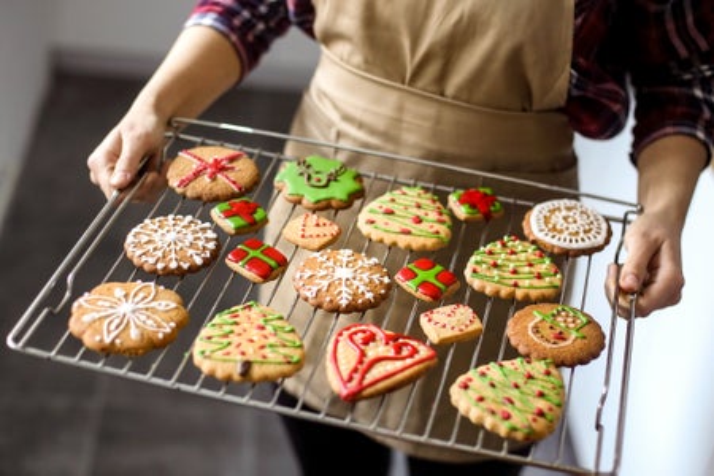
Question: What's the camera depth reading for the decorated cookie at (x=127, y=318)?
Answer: ~106 cm

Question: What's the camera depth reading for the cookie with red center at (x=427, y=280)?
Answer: ~114 cm

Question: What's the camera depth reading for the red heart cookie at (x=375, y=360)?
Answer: ~106 cm

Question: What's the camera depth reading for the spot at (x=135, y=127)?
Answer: ~121 cm

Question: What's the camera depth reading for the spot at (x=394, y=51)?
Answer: ~125 cm

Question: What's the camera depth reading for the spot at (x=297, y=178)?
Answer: ~124 cm

